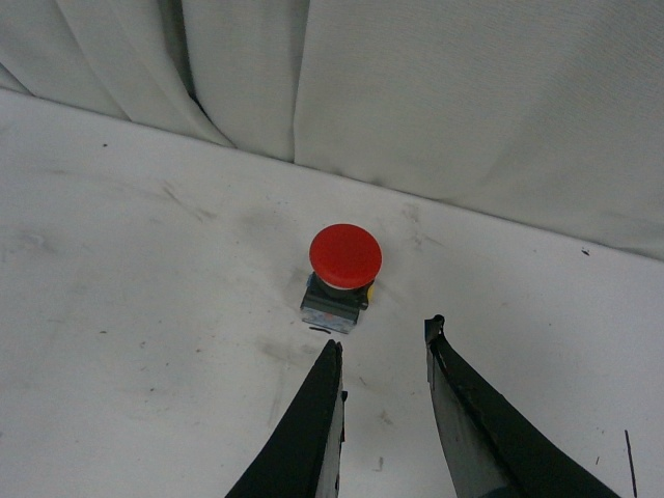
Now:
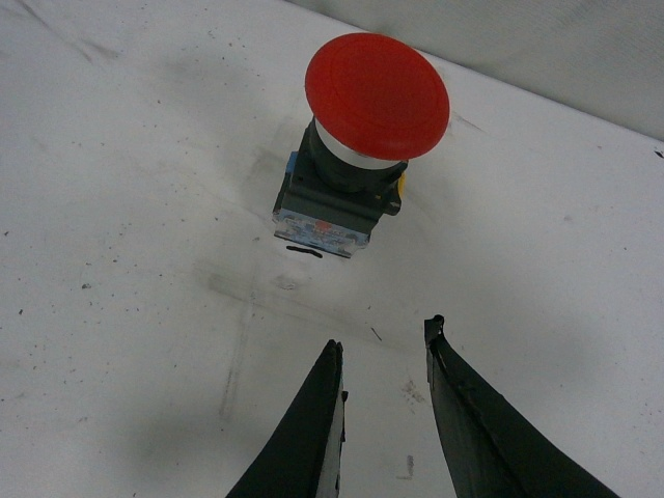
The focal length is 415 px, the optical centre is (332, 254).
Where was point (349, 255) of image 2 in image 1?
[347, 332]
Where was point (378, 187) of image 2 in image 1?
[354, 295]
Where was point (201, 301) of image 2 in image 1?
[259, 359]
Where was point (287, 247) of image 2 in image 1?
[310, 327]
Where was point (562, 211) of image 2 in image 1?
[501, 299]
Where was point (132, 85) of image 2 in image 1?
[223, 233]
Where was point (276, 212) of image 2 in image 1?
[301, 308]
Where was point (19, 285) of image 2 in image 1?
[165, 350]
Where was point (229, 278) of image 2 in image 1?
[275, 346]
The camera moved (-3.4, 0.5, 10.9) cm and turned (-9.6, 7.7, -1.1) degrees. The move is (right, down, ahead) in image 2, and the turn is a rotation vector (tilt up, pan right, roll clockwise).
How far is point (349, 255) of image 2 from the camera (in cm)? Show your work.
Match in image 1: (347, 332)
Lens distortion: small
With the camera's turn undone = (347, 332) rotated by (9.6, -7.7, 1.1) degrees = (290, 261)
Parallax in x = 290 − 349 = -59 px
Pixels from centre = 290 − 332 = -42 px
Depth = (focal length × move right − pixels from centre × move ahead) / parallax = (415 × (-3.4) − (-42) × 10.9) / (-59) = (-1411 − (-457.8)) / (-59) = -953.2 / (-59) = 16.2 cm
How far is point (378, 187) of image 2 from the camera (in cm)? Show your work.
Match in image 1: (354, 295)
Lens distortion: small
With the camera's turn undone = (354, 295) rotated by (9.6, -7.7, 1.1) degrees = (298, 225)
Parallax in x = 298 − 378 = -80 px
Pixels from centre = 298 − 332 = -34 px
Depth = (focal length × move right − pixels from centre × move ahead) / parallax = (415 × (-3.4) − (-34) × 10.9) / (-80) = (-1411 − (-370.6)) / (-80) = -1040.4 / (-80) = 13.0 cm
